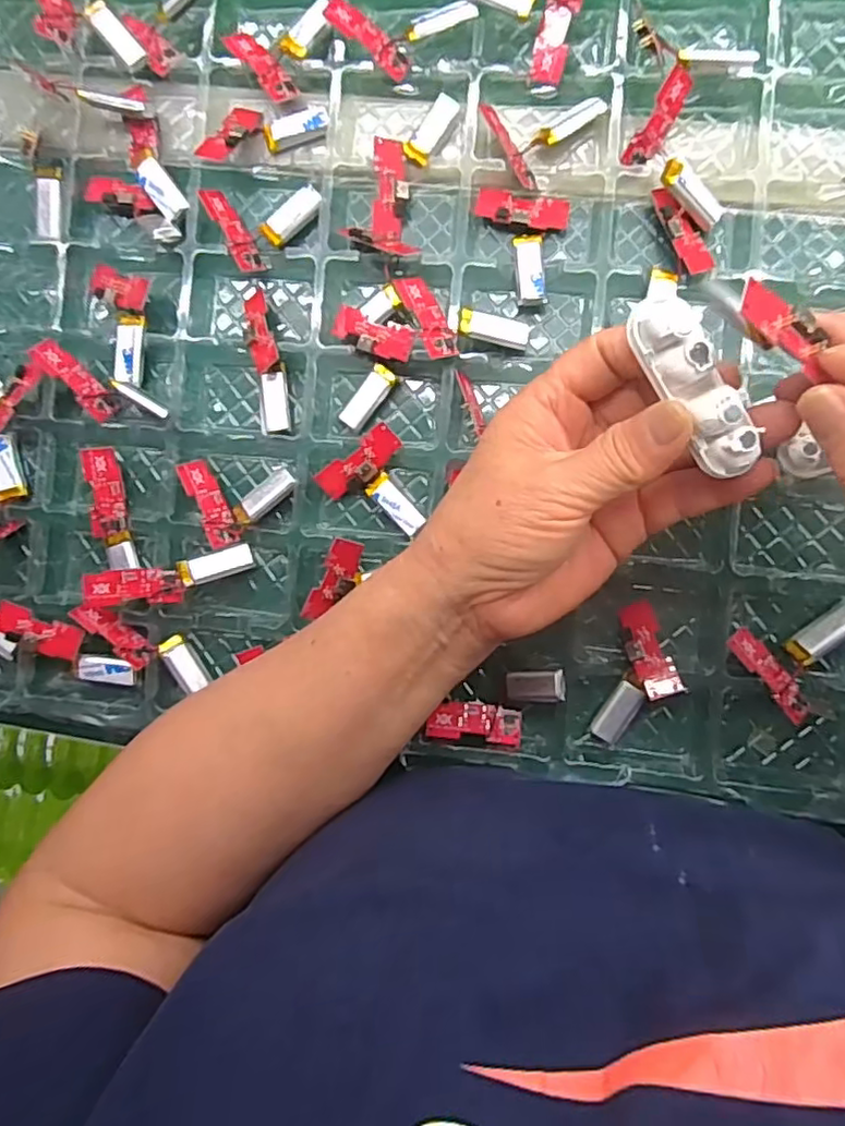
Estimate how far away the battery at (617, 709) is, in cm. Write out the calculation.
Opposite edges: (637, 686), (597, 742)
Real span ≈ 3.2 cm
Apparent span = √((637 − 597)² + (742 − 686)²) = 69 px
Focal length ≈ 670 px
Depth = focal length × real span / apparent span = 670 × 3.2 / 69 = 31.1 cm
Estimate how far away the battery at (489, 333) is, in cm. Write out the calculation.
Opposite edges: (457, 322), (529, 340)
Real span ≈ 3.5 cm
Apparent span = √((529 − 457)² + (340 − 322)²) = 74 px
Depth = focal length × real span / apparent span = 670 × 3.5 / 74 = 31.7 cm
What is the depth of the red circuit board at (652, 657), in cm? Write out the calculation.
Opposite edges: (627, 605), (665, 700)
Real span ≈ 4.6 cm
Apparent span = √((665 − 627)² + (700 − 605)²) = 102 px
Depth = focal length × real span / apparent span = 670 × 4.6 / 102 = 30.2 cm
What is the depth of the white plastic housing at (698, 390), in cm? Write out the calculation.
Opposite edges: (648, 292), (743, 474)
Real span ≈ 6.4 cm
Apparent span = √((743 − 648)² + (474 − 292)²) = 205 px
Depth = focal length × real span / apparent span = 670 × 6.4 / 205 = 20.9 cm
